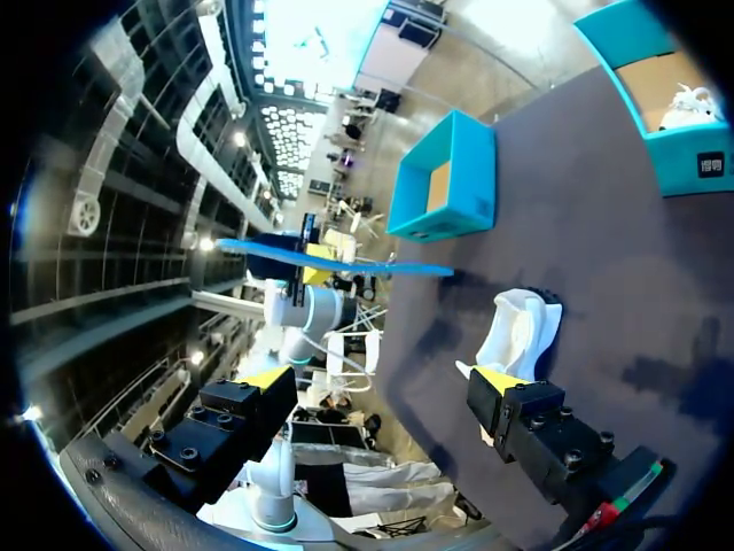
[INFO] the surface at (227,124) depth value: 471.5 centimeters
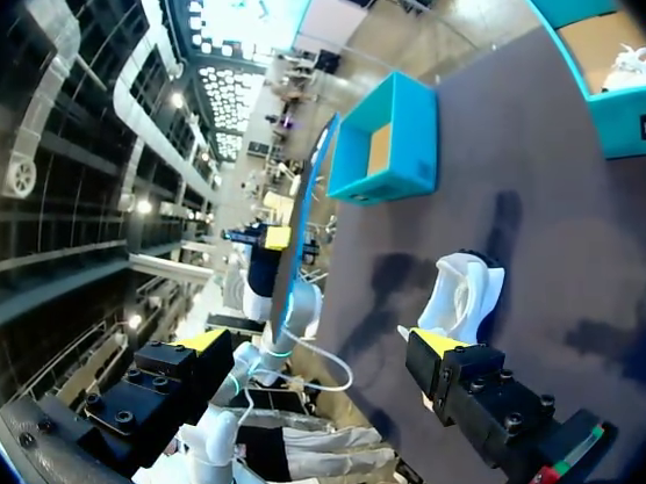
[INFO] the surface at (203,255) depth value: 672.4 centimeters
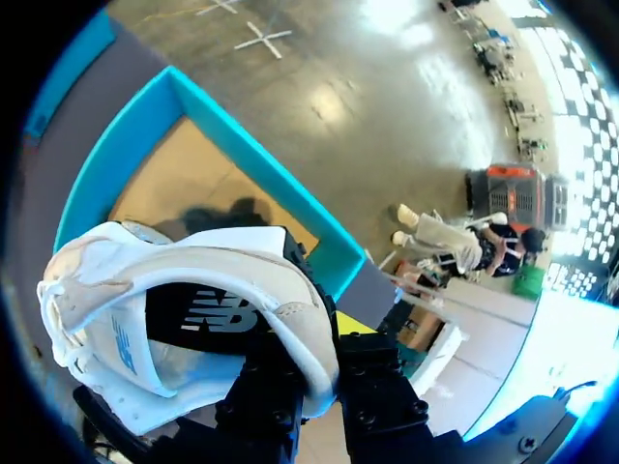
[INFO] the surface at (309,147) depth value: 115.5 centimeters
